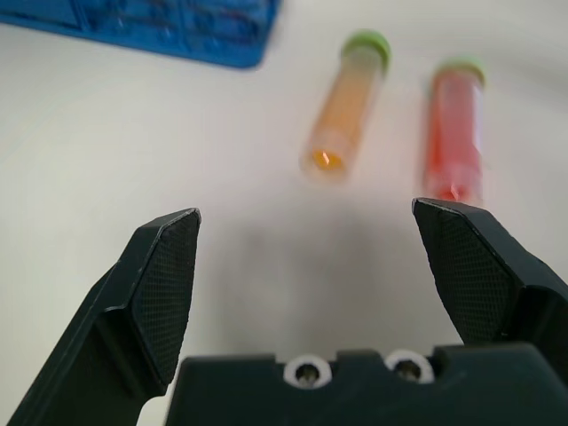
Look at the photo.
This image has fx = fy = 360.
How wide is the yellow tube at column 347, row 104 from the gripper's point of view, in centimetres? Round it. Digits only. 3
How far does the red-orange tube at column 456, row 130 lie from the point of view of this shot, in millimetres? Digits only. 199
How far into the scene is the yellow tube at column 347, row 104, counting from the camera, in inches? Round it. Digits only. 8
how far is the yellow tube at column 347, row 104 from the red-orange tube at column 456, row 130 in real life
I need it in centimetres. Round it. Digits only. 6
